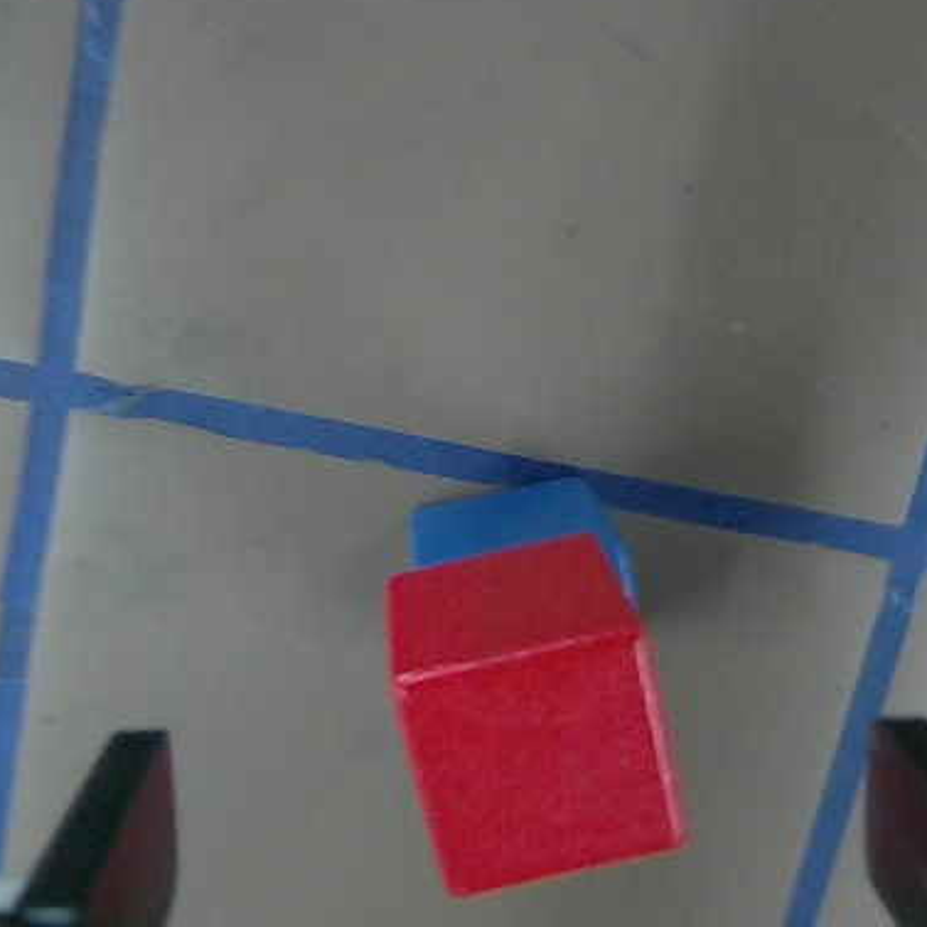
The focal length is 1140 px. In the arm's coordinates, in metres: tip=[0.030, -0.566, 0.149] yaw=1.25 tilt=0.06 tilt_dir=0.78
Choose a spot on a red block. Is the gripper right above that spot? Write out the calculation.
Red block: pixel (524, 682)
Going straight down, the gripper lands at: (474, 593)
Error right in the image ~ 0.007 m
Error up in the image ~ -0.009 m
Image right, in the arm's axes = (cos(yaw), sin(yaw)) = (cos(1.25), sin(1.25)) = (0.315, 0.949)
Image up, in the arm's axes = (-sin(yaw), cos(yaw)) = (-0.949, 0.315)
Move = error right * image right + error up * image up = 0.007 * (0.315, 0.949) + (-0.009) * (-0.949, 0.315) = (0.011, 0.004) m
Goal = tip + move = (0.030, -0.566) + (0.011, 0.004) = (0.041, -0.562) m
Length of the move = sqrt(0.011**2 + 0.004**2) = 0.012 m
Lined up (within 0.02 m)? 0.012 < 0.02, so yes
